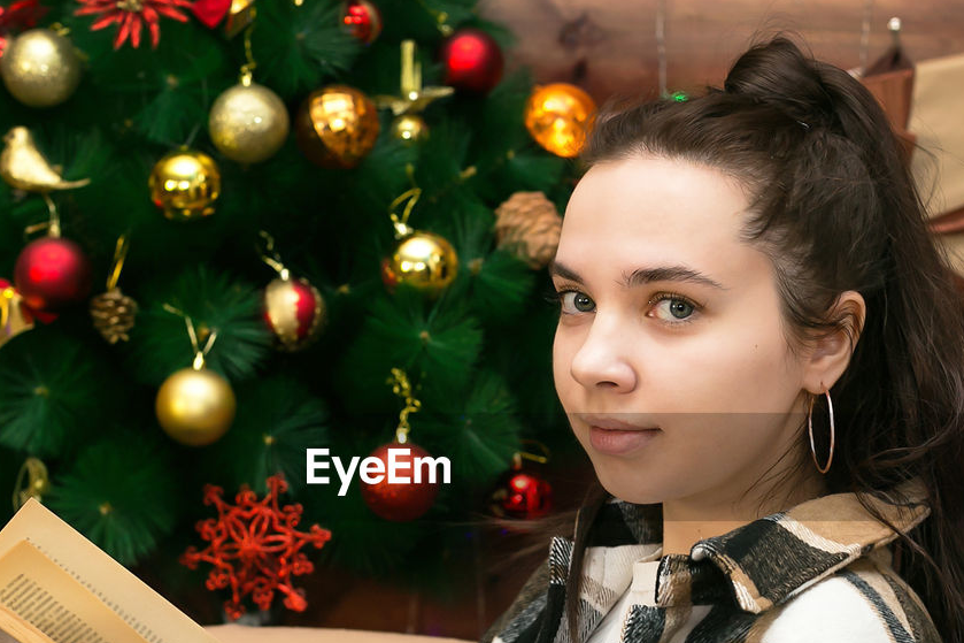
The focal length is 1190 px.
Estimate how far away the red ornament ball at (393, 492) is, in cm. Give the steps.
Edge pixels: (398, 442), (398, 522)
True span ≈ 7.6 cm
Span in pixels = 522 − 442 = 80 px
Distance = focal length × true span / span in pixels = 1190 × 7.6 / 80 = 113.0 cm
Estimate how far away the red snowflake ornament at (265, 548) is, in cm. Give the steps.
Edge pixels: (188, 547), (323, 547)
True span ≈ 13.1 cm
Span in pixels = 323 − 188 = 135 px
Distance = focal length × true span / span in pixels = 1190 × 13.1 / 135 = 115.5 cm
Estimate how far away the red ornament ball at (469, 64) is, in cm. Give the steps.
Edge pixels: (472, 27), (472, 93)
True span ≈ 6.7 cm
Span in pixels = 93 − 27 = 66 px
Distance = focal length × true span / span in pixels = 1190 × 6.7 / 66 = 120.8 cm
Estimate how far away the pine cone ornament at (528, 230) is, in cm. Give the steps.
Edge pixels: (534, 191), (534, 269)
True span ≈ 7.7 cm
Span in pixels = 269 − 191 = 78 px
Distance = focal length × true span / span in pixels = 1190 × 7.7 / 78 = 117.5 cm
